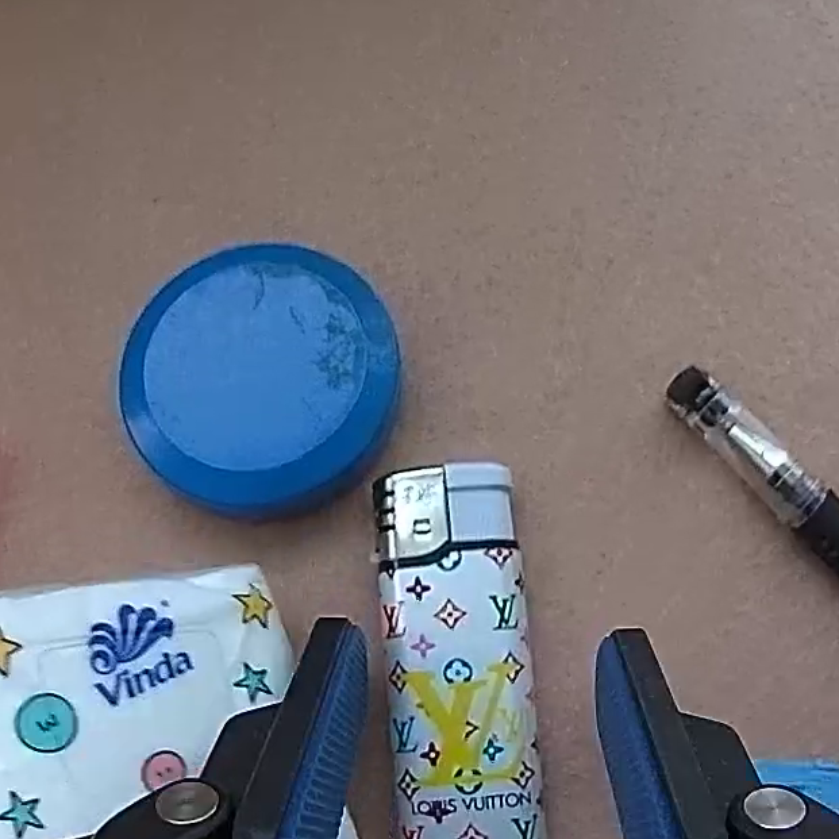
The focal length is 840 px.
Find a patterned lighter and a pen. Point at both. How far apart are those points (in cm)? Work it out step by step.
Patterned lighter: at (449, 557), depth ~ 13.0 cm
Pen: at (801, 503), depth ~ 13.9 cm
Offset in the image plane ~ 6.2 cm
Depth offset = 13.9 - 13.0 = 0.9 cm
Distance = sqrt(offset in the image plane**2 + depth offset**2) = sqrt(6.2**2 + 0.9**2) = 6.3 cm
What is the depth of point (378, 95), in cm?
17.7
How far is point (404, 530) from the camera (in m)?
0.13
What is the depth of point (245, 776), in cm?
8.4
